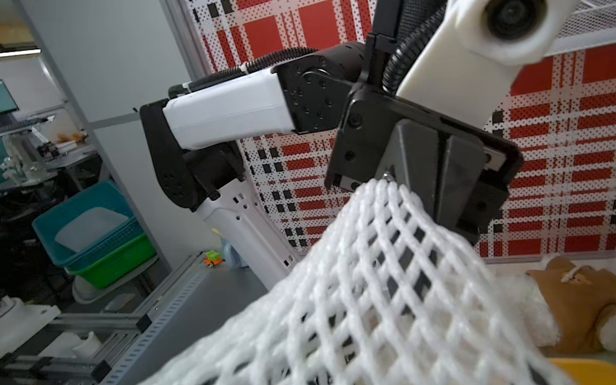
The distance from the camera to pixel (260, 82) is 29.6 centimetres.
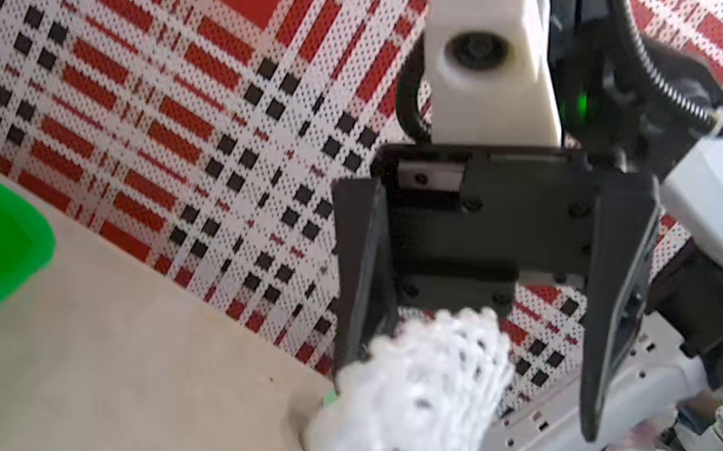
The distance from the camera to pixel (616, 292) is 20.7 centimetres.
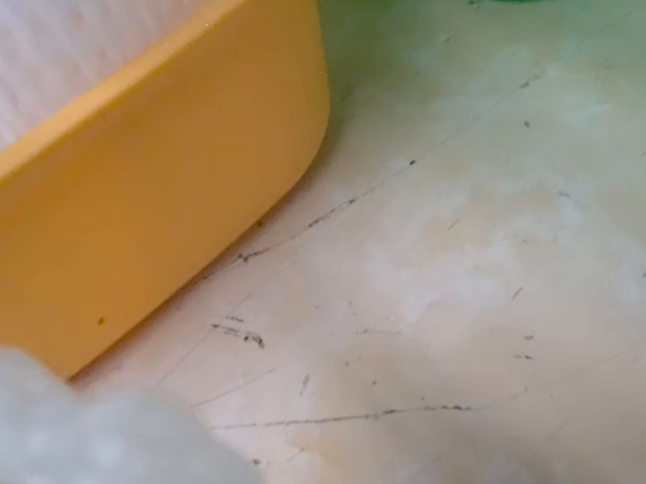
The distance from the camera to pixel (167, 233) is 15.7 centimetres.
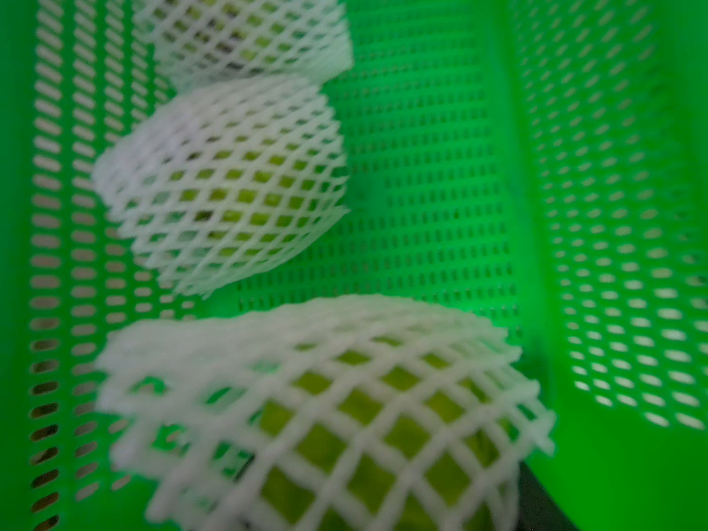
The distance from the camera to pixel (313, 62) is 15.7 centimetres.
